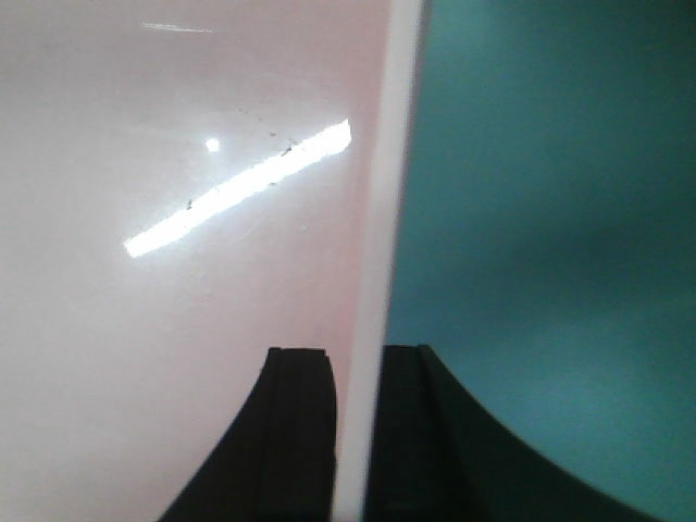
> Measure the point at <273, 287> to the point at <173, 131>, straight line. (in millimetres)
Best guess: 69 mm.
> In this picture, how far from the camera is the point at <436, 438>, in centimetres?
About 8.4 cm.
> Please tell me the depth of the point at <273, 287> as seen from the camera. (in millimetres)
It's roughly 198 mm from the lens.
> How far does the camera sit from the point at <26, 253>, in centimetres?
That's 20.6 cm.
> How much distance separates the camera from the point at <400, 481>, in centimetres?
About 7.6 cm.
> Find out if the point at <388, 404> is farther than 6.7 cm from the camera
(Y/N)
Y.
